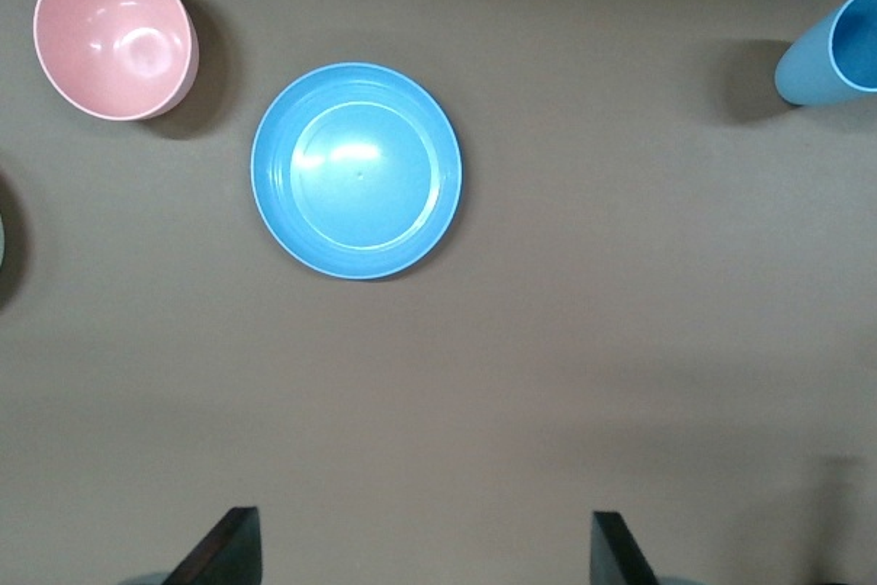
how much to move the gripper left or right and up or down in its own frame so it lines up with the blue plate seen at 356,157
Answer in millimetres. It's 94 mm left and 172 mm up in the gripper's frame.
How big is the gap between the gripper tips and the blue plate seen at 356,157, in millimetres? That's about 448 mm.
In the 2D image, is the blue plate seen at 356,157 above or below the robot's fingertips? In the 2D image, the blue plate seen at 356,157 is above the robot's fingertips.
